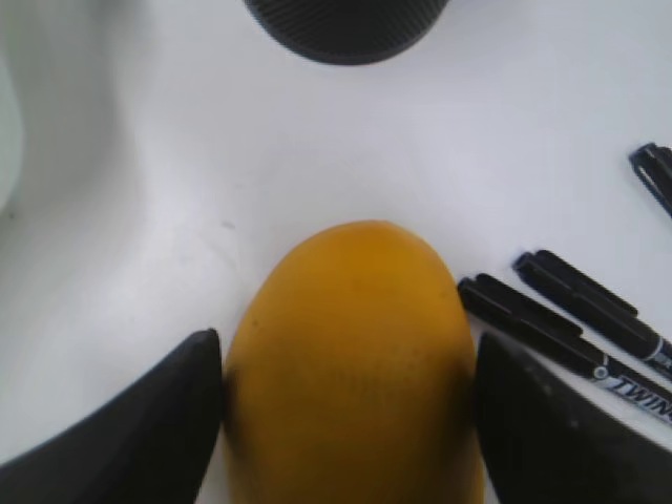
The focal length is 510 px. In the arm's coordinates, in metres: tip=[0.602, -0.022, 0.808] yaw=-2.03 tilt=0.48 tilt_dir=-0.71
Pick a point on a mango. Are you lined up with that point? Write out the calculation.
Mango: at (352, 368)
Going straight down, the gripper lands at: (347, 385)
Gap right in the picture: about -0.002 m
Gap up in the picture: about 0.007 m
Picture right, in the arm's axes = (cos(yaw), sin(yaw)) = (cos(-2.03), sin(-2.03)) = (-0.443, -0.896)
Picture up, in the arm's axes = (-sin(yaw), cos(yaw)) = (0.896, -0.443)
Move = gap right * picture right + gap up * picture up = -0.002 * (-0.443, -0.896) + 0.007 * (0.896, -0.443) = (0.007, -0.001) m
Target = tip + move = (0.602, -0.022) + (0.007, -0.001) = (0.609, -0.023) m
Distance to move = sqrt(0.007^2 + (-0.001)^2) = 0.007 m
Lined up (within 0.02 m)? 0.007 < 0.02, so yes
